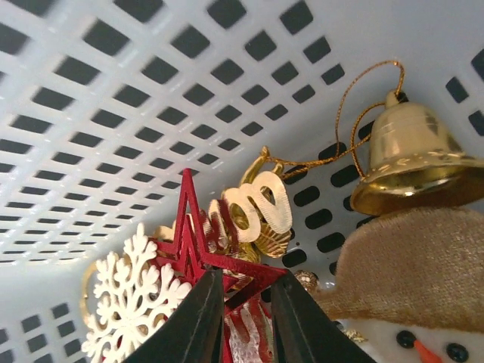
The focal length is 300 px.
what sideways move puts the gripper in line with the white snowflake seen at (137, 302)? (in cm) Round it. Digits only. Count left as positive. 5
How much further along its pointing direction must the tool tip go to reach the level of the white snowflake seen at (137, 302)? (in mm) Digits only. 21
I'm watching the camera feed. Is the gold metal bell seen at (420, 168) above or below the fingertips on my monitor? above
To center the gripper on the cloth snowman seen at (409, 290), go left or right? right
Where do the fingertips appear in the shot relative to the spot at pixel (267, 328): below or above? above
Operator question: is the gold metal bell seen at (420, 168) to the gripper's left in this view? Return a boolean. false
